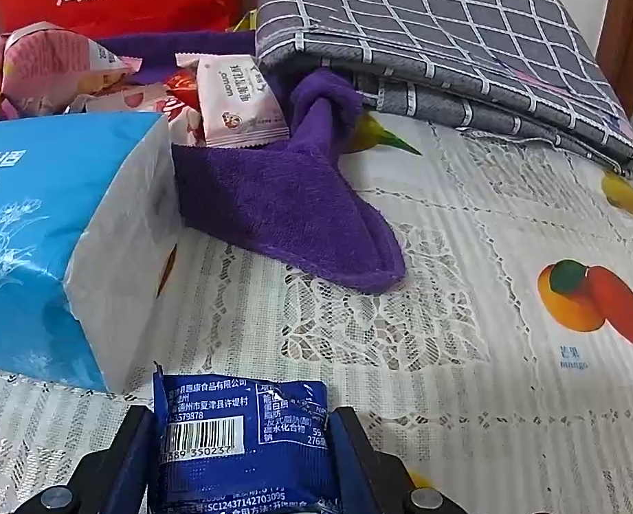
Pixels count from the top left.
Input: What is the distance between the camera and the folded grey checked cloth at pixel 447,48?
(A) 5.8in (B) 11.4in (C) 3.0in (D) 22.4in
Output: B
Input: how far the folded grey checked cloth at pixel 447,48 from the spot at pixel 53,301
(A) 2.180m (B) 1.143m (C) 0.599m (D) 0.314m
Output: D
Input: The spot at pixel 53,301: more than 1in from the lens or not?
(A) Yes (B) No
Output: A
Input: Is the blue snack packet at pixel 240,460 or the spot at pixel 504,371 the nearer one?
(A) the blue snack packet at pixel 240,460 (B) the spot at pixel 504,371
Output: A
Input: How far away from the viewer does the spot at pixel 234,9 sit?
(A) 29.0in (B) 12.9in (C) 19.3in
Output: B
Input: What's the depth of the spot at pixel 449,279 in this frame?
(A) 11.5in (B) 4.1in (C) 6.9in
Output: C
